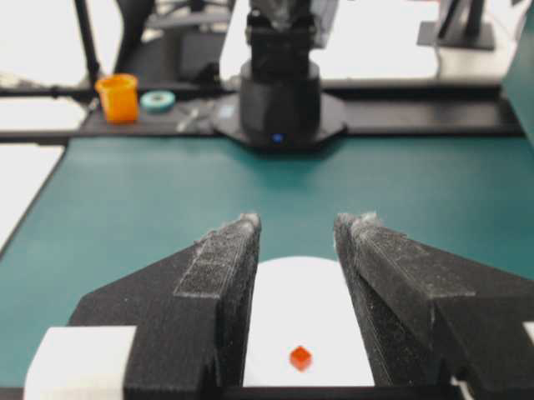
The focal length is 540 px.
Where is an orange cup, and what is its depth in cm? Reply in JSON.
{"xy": [117, 98], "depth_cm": 73.9}
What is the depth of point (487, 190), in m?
0.65
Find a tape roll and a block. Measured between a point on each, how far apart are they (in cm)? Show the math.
Tape roll: at (157, 101), depth ≈ 79.6 cm
Block: at (300, 358), depth ≈ 42.8 cm
Offset across the image ≈ 33.2 cm
Depth offset = 79.6 - 42.8 = 36.8 cm
Distance = sqrt(offset across the image^2 + depth offset^2) = sqrt(33.2^2 + 36.8^2) = 49.6 cm
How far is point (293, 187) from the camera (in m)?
0.65
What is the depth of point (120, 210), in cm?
62.0
